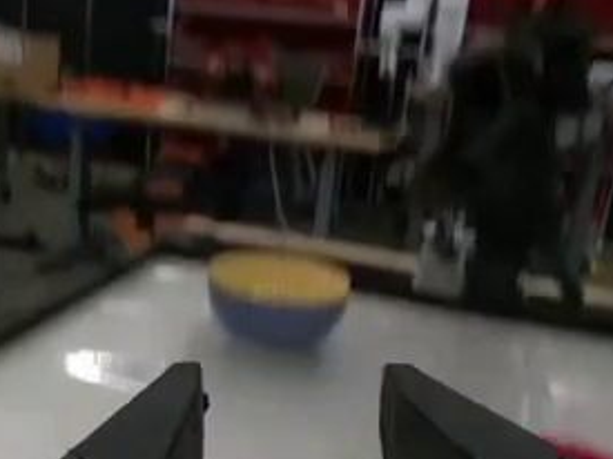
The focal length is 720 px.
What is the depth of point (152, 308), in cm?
68.4
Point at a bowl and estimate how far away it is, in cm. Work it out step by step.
Pixel: (284, 313)
Opposite edges: (211, 290), (344, 309)
Size in the image = sqrt((344 - 211)**2 + (309 - 290)**2) = 134 px
Physical size ~ 10.9 cm
Distance = focal length * physical size / size in the image = 720 * 10.9 / 134 = 58.6 cm
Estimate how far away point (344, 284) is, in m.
0.630
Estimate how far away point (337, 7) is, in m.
3.727
